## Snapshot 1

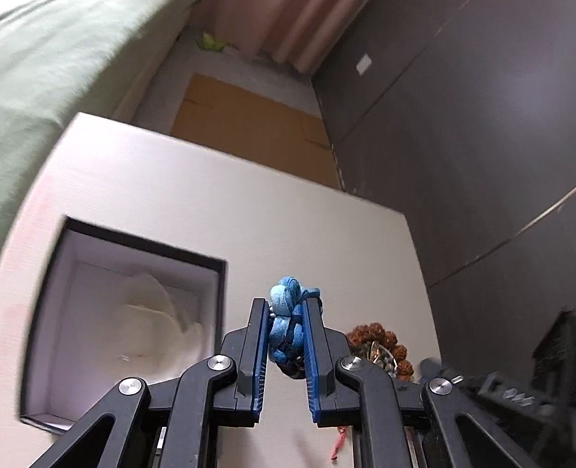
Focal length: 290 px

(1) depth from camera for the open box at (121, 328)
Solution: 0.160 meters
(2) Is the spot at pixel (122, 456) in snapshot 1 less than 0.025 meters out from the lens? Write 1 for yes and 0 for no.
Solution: 0
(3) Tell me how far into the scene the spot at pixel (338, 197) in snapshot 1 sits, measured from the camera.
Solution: 0.347 meters
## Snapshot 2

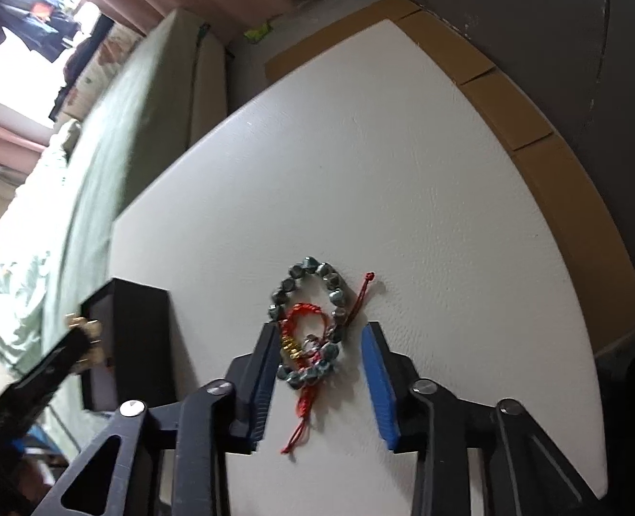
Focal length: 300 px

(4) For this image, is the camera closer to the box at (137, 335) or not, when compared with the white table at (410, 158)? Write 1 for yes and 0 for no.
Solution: 0
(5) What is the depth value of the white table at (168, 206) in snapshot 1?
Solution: 0.230 meters
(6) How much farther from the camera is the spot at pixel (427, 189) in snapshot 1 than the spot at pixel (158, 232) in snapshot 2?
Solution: 0.487 meters
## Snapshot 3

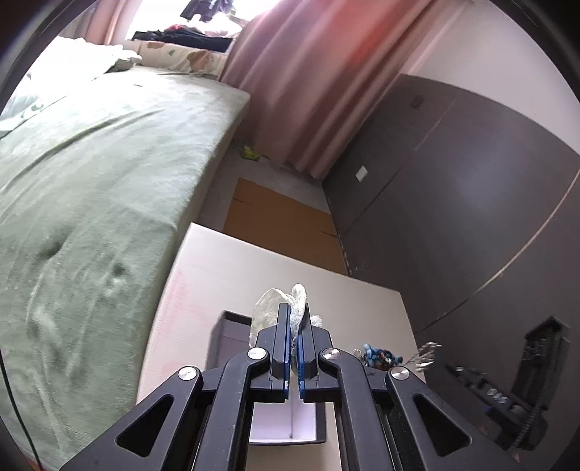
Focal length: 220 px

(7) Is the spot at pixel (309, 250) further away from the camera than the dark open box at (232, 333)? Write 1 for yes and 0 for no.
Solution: 1
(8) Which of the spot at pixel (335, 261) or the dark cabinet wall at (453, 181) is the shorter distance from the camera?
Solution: the dark cabinet wall at (453, 181)
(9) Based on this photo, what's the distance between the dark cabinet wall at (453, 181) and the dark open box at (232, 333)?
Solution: 0.939 meters
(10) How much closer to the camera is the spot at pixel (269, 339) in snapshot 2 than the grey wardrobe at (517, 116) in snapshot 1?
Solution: 0.413 meters
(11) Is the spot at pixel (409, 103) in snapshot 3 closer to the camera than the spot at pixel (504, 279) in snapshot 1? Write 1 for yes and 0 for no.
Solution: 0
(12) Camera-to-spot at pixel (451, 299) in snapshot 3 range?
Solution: 0.607 meters
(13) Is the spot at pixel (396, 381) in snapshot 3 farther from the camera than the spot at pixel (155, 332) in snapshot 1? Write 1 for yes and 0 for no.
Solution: 0
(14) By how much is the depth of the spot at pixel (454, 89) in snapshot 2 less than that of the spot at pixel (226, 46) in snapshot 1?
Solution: 1.178 meters
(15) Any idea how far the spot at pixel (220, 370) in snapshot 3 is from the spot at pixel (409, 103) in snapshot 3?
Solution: 1.519 meters
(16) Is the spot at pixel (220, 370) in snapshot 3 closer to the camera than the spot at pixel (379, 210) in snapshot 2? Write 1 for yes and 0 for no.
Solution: 1
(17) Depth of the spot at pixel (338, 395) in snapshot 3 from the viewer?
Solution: 0.065 meters
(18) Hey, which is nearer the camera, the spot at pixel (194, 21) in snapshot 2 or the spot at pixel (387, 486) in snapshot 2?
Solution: the spot at pixel (387, 486) in snapshot 2
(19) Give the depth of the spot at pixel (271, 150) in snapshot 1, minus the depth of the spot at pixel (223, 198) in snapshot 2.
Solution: 0.820 meters
